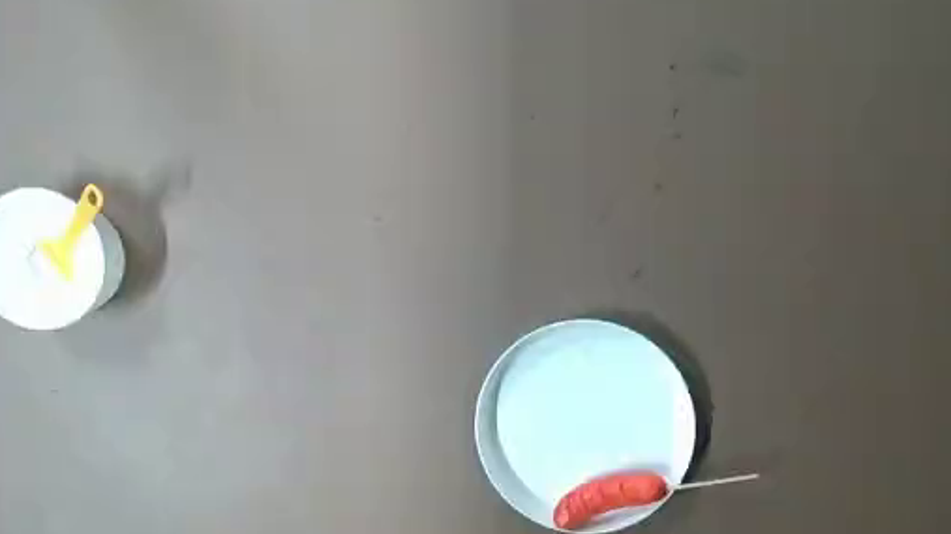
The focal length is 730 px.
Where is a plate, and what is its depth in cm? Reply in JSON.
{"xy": [584, 407], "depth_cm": 62.0}
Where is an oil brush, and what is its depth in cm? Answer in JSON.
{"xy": [72, 233], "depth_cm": 60.4}
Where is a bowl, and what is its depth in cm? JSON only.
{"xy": [30, 270], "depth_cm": 62.2}
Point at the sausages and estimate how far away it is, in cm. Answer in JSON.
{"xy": [610, 497], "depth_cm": 60.4}
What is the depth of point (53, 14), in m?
0.629
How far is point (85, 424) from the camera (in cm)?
66.3
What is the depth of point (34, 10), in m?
0.630
